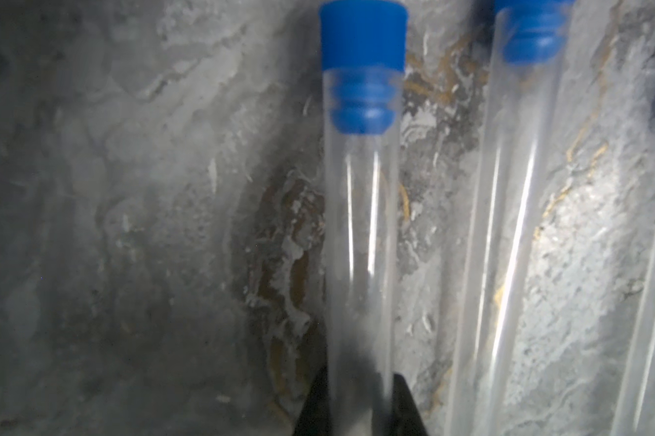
What lateral and vertical jog brings the TCP onto the line toward the marble @ x=111, y=106? Answer: left by 6.0cm and up by 7.3cm
gripper pushed 4cm where it points... still short of the marble @ x=111, y=106? Yes or no? Answer: no
